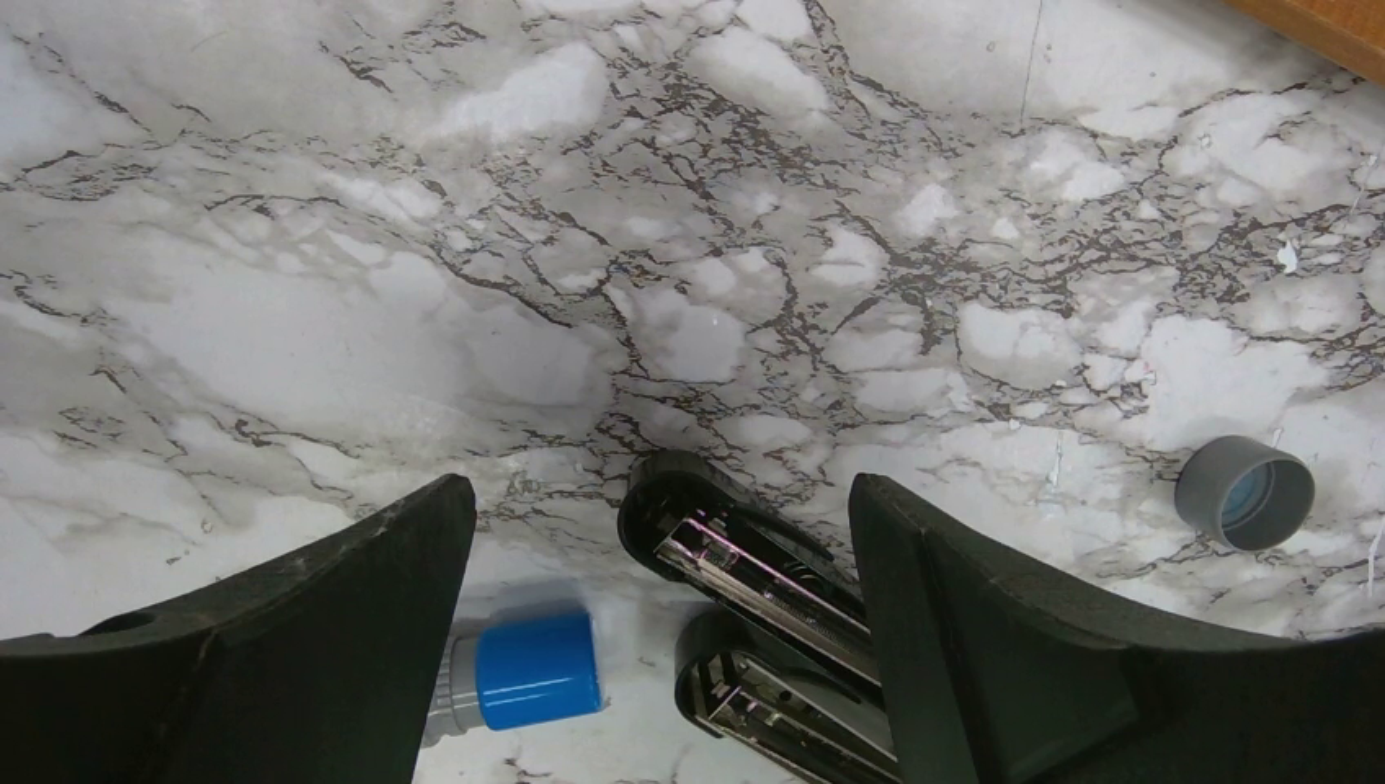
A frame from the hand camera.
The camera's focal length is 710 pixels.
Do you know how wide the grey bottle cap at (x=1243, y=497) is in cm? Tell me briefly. I'd say 4 centimetres.
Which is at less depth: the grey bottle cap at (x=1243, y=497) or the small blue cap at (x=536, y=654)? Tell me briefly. Pretty sure it's the small blue cap.
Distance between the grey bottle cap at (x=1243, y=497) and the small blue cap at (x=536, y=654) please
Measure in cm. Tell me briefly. About 22 centimetres.
